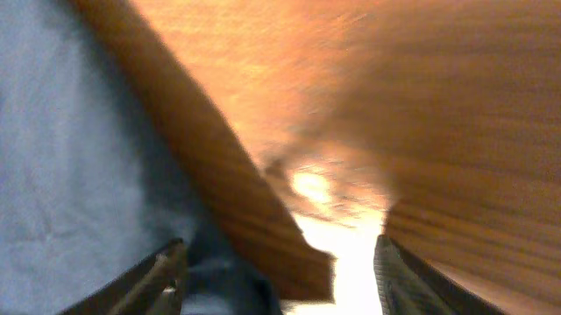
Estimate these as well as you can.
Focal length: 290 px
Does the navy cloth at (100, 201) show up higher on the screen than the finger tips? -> yes
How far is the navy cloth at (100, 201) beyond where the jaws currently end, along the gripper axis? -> 54 mm
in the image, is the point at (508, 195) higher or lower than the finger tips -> higher
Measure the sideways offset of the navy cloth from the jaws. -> left: 95 mm
